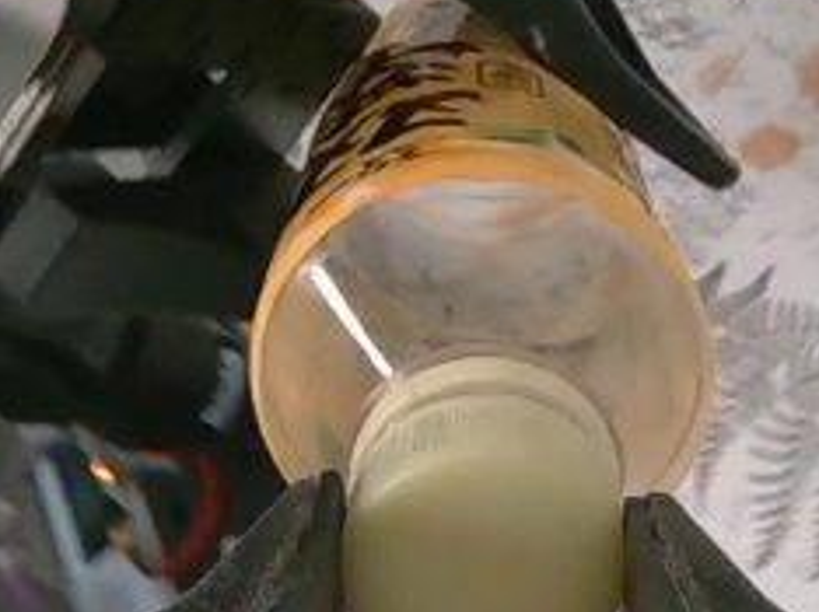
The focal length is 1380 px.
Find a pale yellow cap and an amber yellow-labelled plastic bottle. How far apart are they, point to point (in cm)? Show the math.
Pale yellow cap: pixel (484, 463), depth ≈ 13.6 cm
Amber yellow-labelled plastic bottle: pixel (509, 365), depth ≈ 15.0 cm
Difference across the image ≈ 1.0 cm
Depth difference = 15.0 − 13.6 = 1.4 cm
Distance = √(difference across the image² + depth difference²) = √(1.0² + 1.4²) = 1.7 cm
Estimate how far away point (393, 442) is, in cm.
14.1
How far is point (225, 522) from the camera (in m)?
0.555
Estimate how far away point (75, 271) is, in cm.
25.9
